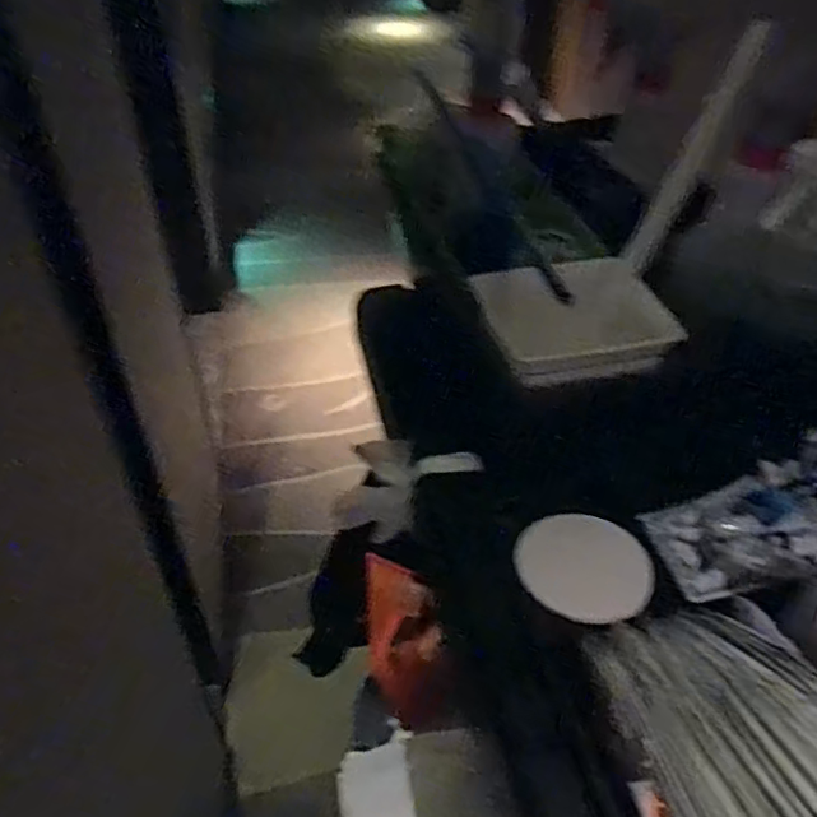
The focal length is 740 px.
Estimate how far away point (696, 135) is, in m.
0.502
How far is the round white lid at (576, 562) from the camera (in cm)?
47.2
